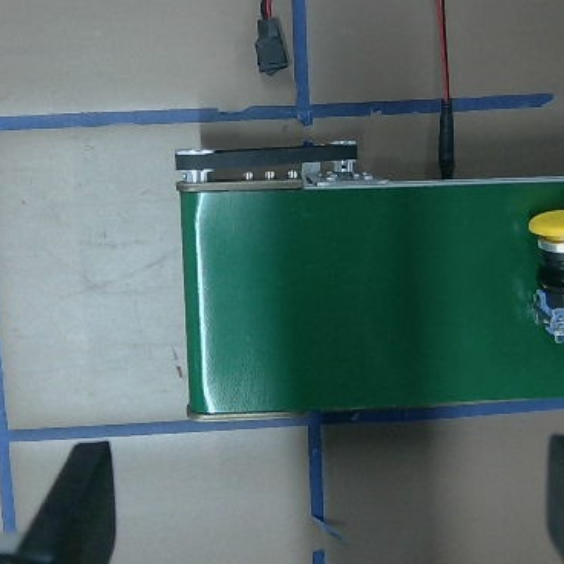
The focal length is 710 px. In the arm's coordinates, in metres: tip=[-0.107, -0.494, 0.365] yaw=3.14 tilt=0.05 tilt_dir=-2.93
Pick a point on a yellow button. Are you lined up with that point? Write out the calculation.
Yellow button: pixel (563, 226)
Where the gripper would land: (268, 241)
Gap right in the image ≈ 0.188 m
Gap up in the image ≈ 0.006 m
Image right, in the arm's axes = (cos(yaw), sin(yaw)) = (cos(3.14), sin(3.14)) = (-1.000, 0.002)
Image up, in the arm's axes = (-sin(yaw), cos(yaw)) = (-0.002, -1.000)
Move = gap right × image right + gap up × image up = 0.188 × (-1.000, 0.002) + 0.006 × (-0.002, -1.000) = (-0.188, -0.006) m
Target = tip + move = (-0.107, -0.494) + (-0.188, -0.006) = (-0.295, -0.500) m
Distance to move = √((-0.188)² + (-0.006)²) = 0.188 m
Lined up (within 0.02 m)? 0.188 ≥ 0.02, so no
